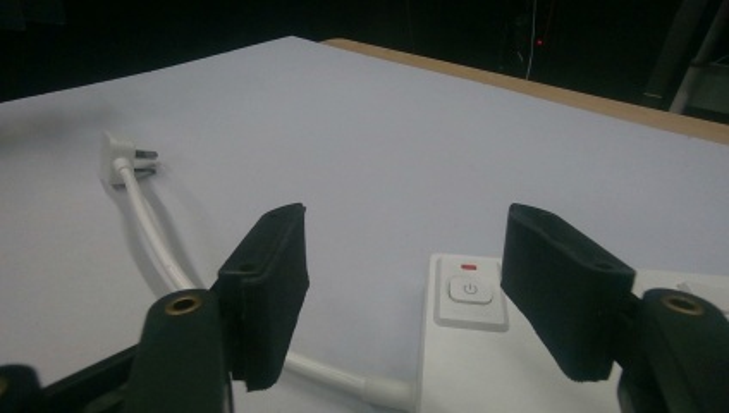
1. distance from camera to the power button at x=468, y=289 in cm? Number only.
15.9
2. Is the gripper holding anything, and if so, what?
No, nothing is between its fingers
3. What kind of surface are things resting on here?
A white tabletop
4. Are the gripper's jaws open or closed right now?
Open
